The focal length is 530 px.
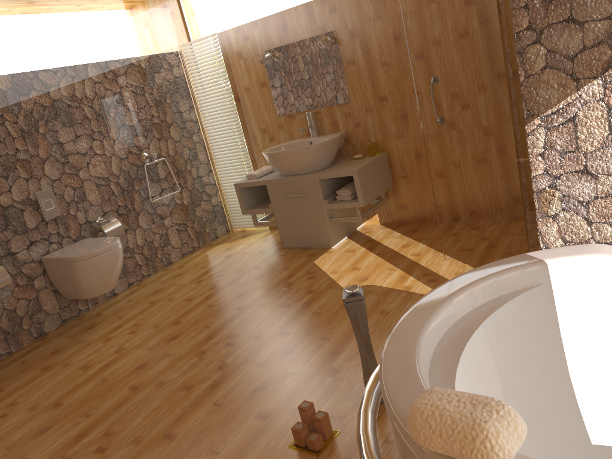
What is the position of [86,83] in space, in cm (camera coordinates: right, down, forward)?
(-163, -108, 394)

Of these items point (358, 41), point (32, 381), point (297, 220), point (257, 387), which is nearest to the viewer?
point (257, 387)

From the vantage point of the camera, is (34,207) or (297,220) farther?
(297,220)

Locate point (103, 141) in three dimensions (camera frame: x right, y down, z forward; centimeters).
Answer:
(-154, -67, 403)

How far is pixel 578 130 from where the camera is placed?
211 cm

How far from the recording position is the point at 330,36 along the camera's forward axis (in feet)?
12.8

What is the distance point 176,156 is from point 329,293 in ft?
7.16

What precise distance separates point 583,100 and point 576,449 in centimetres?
135

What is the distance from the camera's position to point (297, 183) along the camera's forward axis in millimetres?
3909

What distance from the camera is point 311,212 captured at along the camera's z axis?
3.94 m

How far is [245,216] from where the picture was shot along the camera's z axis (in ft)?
16.4

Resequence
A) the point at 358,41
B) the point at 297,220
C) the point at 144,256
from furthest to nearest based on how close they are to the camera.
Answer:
the point at 144,256, the point at 297,220, the point at 358,41

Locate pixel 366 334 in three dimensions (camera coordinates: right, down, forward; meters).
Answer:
(0.23, 0.39, 1.97)

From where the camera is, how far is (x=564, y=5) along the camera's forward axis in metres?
1.99

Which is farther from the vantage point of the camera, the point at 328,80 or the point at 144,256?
the point at 144,256

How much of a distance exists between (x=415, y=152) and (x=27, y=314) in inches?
114

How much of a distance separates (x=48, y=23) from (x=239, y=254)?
217 cm

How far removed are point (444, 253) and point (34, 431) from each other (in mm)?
2341

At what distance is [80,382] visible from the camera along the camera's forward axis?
9.26 feet

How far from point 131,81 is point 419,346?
3.86 metres

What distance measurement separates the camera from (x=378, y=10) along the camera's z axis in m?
3.64

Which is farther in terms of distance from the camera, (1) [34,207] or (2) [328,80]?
(2) [328,80]

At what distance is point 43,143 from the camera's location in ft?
12.0
